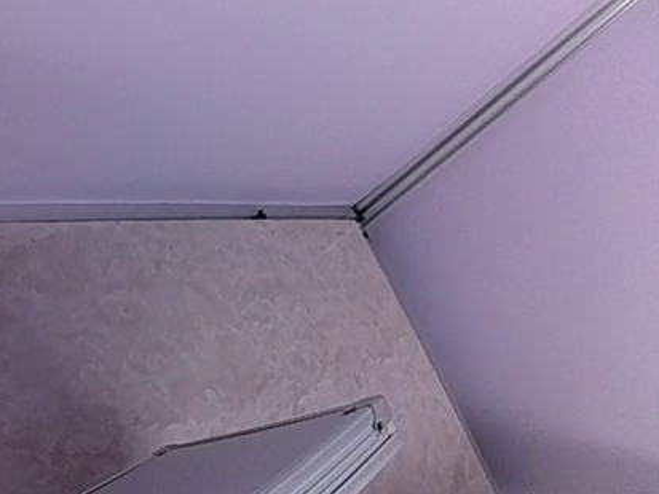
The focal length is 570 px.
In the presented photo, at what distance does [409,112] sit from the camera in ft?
2.376

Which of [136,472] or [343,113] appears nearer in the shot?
[136,472]

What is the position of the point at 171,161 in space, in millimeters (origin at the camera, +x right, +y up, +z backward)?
(-161, 89, -561)

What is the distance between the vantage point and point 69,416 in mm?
398

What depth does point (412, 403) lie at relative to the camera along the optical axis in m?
0.722

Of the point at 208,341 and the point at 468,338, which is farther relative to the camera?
the point at 468,338

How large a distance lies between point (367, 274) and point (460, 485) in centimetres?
32.6

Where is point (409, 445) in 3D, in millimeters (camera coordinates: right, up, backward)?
(103, -246, -672)

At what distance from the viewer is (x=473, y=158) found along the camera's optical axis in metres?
0.846

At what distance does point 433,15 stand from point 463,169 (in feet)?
1.133

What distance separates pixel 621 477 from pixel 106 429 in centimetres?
69.5

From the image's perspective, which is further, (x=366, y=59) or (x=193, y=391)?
(x=366, y=59)

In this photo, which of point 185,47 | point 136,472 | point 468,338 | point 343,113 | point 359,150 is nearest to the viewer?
point 136,472

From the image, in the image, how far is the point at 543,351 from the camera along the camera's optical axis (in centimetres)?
78.2

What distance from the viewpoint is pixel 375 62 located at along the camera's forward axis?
58.1 cm

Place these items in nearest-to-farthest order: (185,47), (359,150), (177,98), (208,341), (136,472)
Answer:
(136,472)
(185,47)
(177,98)
(208,341)
(359,150)

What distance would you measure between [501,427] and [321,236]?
0.407 meters

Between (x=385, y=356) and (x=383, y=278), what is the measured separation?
0.146 meters

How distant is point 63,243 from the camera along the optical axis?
1.591 ft

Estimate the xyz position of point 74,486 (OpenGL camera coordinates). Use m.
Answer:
(-0.189, -0.181, -0.367)

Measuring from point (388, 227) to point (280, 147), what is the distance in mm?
347

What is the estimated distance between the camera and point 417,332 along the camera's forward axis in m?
0.913

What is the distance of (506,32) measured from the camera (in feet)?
2.123
